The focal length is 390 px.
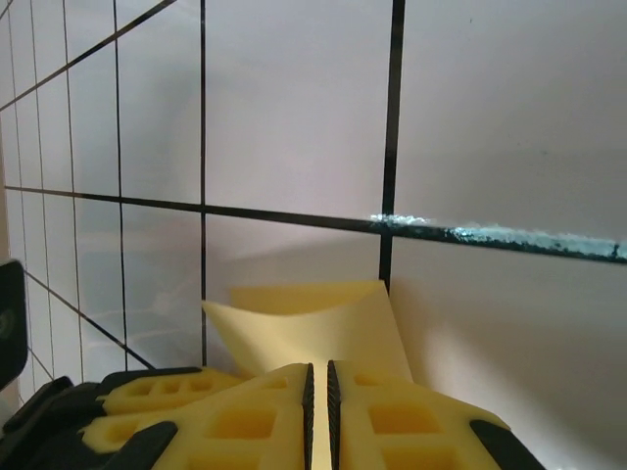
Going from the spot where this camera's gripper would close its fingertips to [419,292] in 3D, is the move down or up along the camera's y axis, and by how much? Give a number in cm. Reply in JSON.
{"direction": "up", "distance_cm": 2.0}

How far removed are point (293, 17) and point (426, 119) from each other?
6.5 cm

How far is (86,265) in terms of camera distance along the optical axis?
30.4 centimetres

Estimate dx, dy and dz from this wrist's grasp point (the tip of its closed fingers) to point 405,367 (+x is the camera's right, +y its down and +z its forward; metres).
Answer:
(0.024, 0.002, 0.017)

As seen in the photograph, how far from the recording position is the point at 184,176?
18.9cm

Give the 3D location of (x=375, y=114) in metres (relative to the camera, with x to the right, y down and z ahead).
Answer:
(0.018, -0.036, 0.112)

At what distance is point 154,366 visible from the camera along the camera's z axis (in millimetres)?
231

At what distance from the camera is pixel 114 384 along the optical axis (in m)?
0.156

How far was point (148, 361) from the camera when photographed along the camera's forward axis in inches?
9.31

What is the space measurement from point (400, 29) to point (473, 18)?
0.020m

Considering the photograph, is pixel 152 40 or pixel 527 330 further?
pixel 152 40

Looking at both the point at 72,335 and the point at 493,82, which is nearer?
the point at 493,82

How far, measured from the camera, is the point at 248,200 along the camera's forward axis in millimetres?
156

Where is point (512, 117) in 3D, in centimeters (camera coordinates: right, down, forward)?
(4.5, -2.8, 8.7)

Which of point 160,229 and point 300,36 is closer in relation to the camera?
point 300,36

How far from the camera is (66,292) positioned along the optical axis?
0.352m

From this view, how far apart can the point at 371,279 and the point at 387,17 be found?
7.5cm

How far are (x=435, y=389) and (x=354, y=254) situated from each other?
0.147 ft

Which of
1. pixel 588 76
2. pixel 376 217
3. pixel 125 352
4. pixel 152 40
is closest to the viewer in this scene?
pixel 588 76

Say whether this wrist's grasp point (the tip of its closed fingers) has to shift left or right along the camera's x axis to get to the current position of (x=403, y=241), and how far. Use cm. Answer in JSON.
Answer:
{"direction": "right", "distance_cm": 2.3}

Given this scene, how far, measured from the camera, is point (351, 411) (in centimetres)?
6.6

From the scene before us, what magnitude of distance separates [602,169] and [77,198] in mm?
338

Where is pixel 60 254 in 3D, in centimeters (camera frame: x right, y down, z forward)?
(-23.5, 1.4, 35.6)

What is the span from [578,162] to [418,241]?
1.60 inches

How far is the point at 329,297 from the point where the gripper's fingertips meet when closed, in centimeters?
4.0

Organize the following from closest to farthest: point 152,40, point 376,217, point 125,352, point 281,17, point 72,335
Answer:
point 376,217 < point 281,17 < point 152,40 < point 125,352 < point 72,335

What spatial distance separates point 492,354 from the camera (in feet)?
0.310
